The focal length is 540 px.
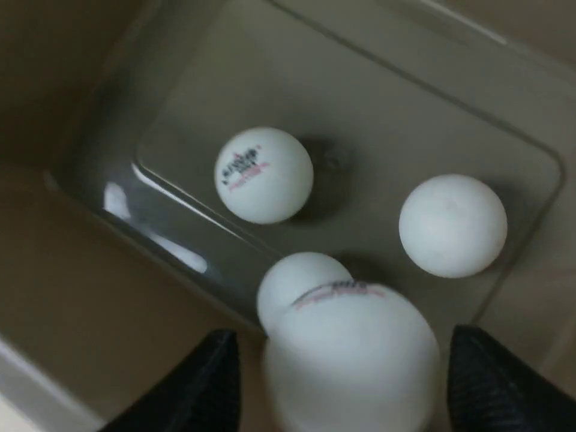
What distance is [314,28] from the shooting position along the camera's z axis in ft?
0.812

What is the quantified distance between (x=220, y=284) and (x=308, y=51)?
0.111 m

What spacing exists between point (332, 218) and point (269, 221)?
0.113 feet

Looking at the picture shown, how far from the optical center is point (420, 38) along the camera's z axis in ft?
0.770

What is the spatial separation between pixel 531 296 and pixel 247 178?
120 mm

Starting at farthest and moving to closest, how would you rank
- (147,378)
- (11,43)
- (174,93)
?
(174,93), (11,43), (147,378)

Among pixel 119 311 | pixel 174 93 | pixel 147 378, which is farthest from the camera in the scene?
pixel 174 93

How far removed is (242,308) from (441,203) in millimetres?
100

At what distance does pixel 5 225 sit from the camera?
8.74 inches

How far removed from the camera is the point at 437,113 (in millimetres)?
229

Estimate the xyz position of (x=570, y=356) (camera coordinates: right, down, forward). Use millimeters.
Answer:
(108, 54, 201)

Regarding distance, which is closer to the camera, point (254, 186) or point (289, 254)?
point (254, 186)

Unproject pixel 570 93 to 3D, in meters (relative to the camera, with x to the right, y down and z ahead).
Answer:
(0.115, -0.050, 0.216)

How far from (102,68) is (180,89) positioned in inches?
1.59

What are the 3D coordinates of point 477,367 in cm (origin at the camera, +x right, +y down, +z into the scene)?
(3.3, 2.7, 9.4)

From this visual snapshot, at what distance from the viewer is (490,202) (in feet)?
0.601

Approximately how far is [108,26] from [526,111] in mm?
190

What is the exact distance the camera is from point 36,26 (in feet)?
0.766

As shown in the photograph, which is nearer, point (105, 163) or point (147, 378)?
point (147, 378)

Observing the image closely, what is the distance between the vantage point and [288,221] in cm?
23.9

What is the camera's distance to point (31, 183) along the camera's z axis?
0.860 feet

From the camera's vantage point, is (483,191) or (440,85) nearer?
(483,191)

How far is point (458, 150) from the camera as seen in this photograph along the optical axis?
22.4 centimetres
